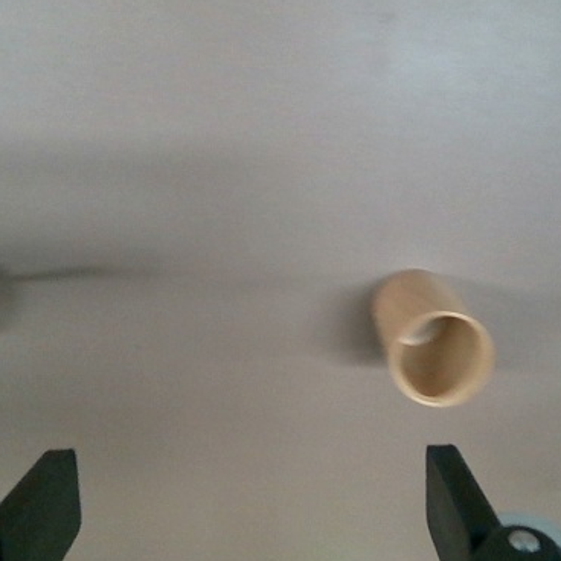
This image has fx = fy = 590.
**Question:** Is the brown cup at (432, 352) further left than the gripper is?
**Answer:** No

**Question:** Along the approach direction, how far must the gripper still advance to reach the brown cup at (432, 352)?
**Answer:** 38.9 centimetres

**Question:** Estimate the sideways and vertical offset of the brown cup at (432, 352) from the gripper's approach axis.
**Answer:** 14.6 centimetres to the right, then 9.3 centimetres down

